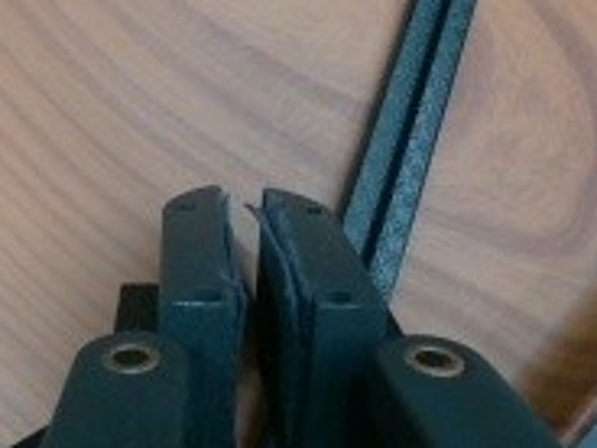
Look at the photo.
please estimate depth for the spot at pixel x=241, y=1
Roughly 12.3 centimeters from the viewpoint.
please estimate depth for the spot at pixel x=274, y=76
Estimated at 12.1 centimeters.
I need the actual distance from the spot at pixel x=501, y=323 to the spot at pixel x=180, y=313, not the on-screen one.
The distance is about 6.7 centimeters.
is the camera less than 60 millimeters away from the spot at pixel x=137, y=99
no
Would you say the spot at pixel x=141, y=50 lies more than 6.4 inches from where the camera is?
no
